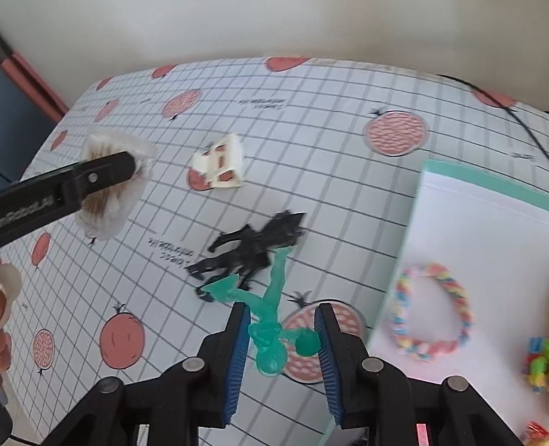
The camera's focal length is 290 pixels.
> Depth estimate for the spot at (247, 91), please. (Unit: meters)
0.368 meters.
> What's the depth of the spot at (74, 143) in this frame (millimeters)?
506 millimeters.
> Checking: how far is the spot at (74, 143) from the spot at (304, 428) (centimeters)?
66.3 centimeters.
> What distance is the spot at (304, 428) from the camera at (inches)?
6.6 inches.
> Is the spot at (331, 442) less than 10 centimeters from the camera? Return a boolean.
False
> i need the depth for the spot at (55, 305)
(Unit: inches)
11.9 inches.
